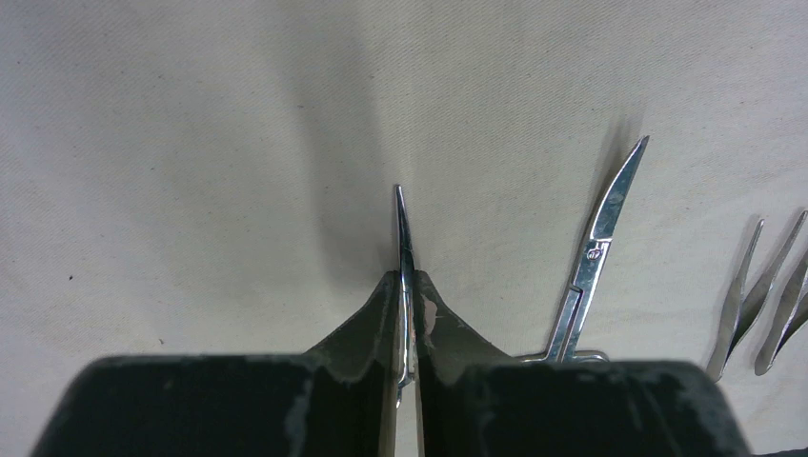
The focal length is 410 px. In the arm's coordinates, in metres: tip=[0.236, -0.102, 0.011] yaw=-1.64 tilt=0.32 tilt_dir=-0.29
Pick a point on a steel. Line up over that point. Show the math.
Steel: at (595, 243)
Going straight down, the gripper lands at: (404, 276)
Gap right in the image ≈ 0.069 m
Gap up in the image ≈ 0.011 m
Image right, in the arm's axes = (cos(yaw), sin(yaw)) = (cos(-1.64), sin(-1.64)) = (-0.069, -0.998)
Image up, in the arm's axes = (-sin(yaw), cos(yaw)) = (0.998, -0.069)
Move = gap right * image right + gap up * image up = 0.069 * (-0.069, -0.998) + 0.011 * (0.998, -0.069) = (0.006, -0.070) m
Target = tip + move = (0.236, -0.102) + (0.006, -0.070) = (0.242, -0.172) m
Length of the move = sqrt(0.006^2 + (-0.070)^2) = 0.070 m
Lined up to begin with (within 0.02 m)? 0.070 >= 0.02, so no
